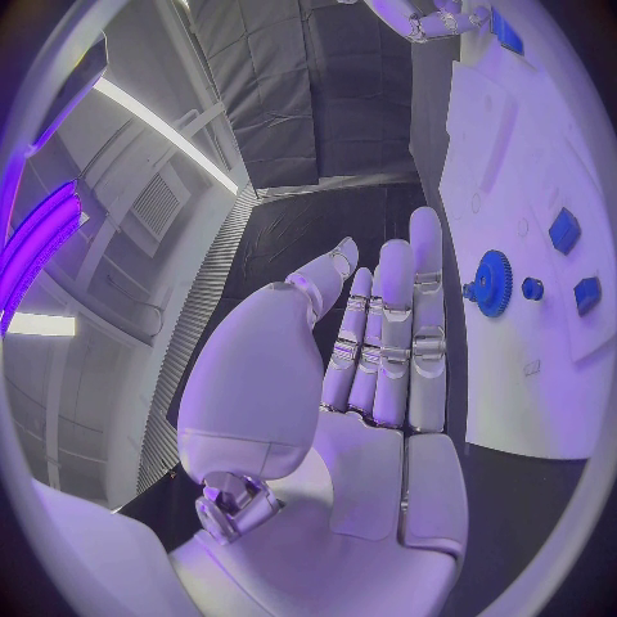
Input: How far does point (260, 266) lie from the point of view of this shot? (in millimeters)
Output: about 1057 mm
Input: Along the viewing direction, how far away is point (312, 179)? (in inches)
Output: about 43.5 in
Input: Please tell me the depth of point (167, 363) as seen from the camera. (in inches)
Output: about 46.1 in
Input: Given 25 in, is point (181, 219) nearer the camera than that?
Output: nope
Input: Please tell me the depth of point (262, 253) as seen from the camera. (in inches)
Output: about 42.7 in
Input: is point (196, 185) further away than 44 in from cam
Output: yep
